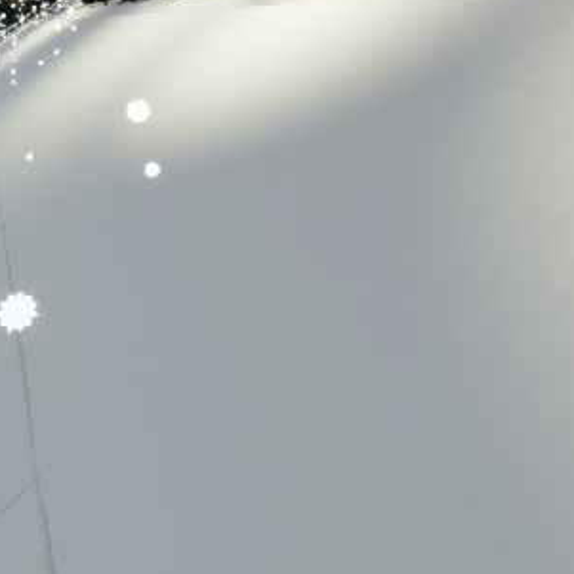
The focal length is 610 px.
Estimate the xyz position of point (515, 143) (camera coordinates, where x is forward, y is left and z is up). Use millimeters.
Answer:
(3545, -1310, 842)

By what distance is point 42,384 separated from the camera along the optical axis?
4.42m

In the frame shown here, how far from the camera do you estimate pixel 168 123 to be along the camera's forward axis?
7160 millimetres

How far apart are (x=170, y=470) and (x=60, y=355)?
1.77 metres

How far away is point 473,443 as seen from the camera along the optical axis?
8.30ft

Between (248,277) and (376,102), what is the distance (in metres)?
1.85

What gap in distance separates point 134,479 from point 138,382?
68 centimetres

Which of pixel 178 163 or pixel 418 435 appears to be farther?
pixel 178 163

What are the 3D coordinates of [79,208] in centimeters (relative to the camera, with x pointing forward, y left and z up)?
(664, 234, 88)

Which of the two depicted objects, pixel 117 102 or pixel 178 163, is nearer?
pixel 178 163

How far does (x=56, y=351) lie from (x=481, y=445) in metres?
3.26

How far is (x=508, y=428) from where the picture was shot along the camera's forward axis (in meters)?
2.50

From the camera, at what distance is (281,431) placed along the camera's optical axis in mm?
3034

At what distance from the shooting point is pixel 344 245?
12.2 feet

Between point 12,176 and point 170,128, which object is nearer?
point 170,128

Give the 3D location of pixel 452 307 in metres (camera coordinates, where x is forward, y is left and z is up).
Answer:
(3.00, -0.76, -0.07)

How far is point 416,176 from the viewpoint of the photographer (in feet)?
12.6

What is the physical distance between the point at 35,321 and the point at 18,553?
2257 millimetres

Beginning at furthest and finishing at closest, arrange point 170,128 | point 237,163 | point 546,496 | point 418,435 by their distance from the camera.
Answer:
point 170,128 > point 237,163 > point 418,435 > point 546,496

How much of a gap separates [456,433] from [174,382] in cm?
170

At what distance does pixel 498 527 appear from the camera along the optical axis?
2301mm

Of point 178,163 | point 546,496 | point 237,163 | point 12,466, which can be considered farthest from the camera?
point 178,163

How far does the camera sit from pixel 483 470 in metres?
2.44
